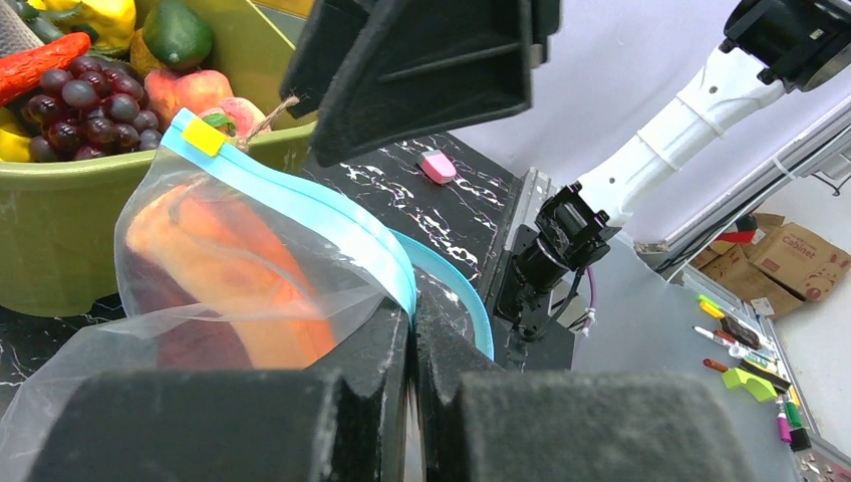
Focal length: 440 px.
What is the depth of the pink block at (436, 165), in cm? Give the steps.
Real span ~ 6.1 cm
Endpoints: (423, 152), (451, 180)
Apparent span = sqrt((451 - 423)**2 + (180 - 152)**2) = 40 px
Depth = focal length * real span / apparent span = 440 * 6.1 / 40 = 67.1 cm
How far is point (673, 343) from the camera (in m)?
0.664
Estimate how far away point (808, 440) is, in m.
0.628
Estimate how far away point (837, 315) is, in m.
2.003
